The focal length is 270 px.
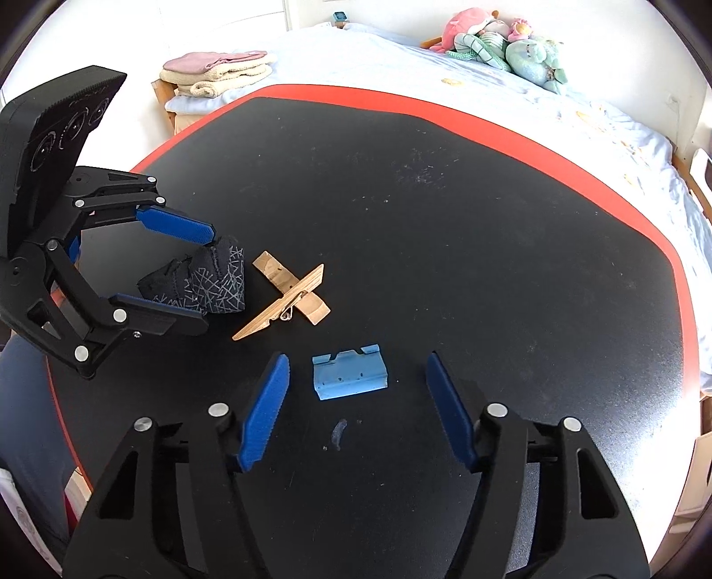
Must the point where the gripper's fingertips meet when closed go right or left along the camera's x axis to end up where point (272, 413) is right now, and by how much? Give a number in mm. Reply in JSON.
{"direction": "left", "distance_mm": 32}

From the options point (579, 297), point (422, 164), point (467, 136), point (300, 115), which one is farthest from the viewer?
point (300, 115)

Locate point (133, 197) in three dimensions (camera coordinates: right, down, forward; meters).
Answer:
(-0.144, -0.058, 0.127)

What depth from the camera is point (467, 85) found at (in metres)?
0.53

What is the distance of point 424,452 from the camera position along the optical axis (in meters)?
0.10

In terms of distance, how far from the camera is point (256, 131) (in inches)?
10.52

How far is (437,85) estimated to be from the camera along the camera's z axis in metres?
0.52

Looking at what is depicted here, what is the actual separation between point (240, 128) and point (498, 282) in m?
0.33

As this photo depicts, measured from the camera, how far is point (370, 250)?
0.16m

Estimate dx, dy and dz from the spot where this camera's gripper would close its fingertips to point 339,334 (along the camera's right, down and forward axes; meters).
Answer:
(-0.009, -0.014, 0.007)

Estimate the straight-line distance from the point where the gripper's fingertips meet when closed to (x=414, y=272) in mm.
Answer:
60

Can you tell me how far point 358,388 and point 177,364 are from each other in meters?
0.10

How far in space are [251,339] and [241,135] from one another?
0.26m

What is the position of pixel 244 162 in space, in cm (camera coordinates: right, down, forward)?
(-10.8, -12.2, 23.0)

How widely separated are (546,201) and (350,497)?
0.25 m

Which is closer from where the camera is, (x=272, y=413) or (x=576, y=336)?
(x=272, y=413)

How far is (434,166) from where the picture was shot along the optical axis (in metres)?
0.21

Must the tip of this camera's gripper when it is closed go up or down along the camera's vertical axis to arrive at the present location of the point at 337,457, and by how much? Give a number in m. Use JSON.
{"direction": "down", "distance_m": 0.038}

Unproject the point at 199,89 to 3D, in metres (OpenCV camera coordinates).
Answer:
(-0.431, -0.549, 0.516)

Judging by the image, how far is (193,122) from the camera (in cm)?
63.6

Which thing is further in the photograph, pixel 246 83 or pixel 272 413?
pixel 246 83

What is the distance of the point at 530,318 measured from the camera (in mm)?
133

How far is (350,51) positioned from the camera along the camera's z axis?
70.6cm

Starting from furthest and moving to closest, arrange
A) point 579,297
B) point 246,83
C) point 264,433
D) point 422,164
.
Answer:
point 246,83 > point 422,164 > point 579,297 > point 264,433

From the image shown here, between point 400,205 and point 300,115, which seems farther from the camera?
point 300,115

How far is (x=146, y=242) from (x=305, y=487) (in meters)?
0.22

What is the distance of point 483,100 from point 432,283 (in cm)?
58.3
